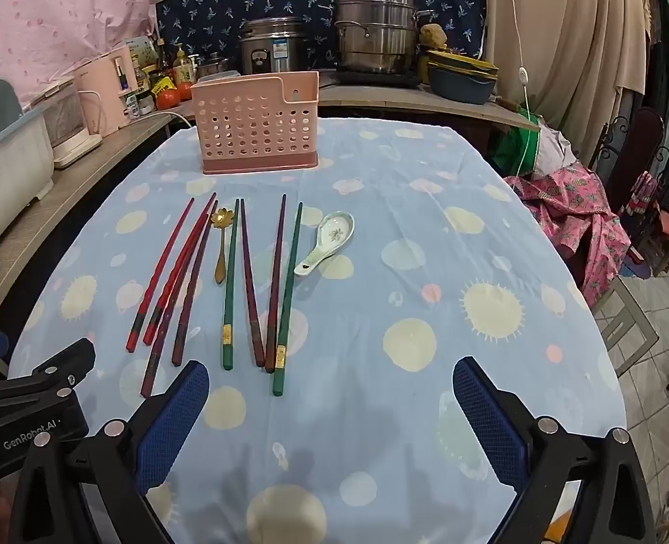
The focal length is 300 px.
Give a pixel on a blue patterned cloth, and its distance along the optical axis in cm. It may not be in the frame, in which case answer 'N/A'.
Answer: (428,224), 34.1 centimeters
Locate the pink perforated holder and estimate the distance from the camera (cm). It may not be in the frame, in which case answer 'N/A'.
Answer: (256,123), 38.8 centimeters
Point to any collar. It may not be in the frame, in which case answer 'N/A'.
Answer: N/A
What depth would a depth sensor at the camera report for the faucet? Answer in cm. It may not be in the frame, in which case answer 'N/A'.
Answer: N/A
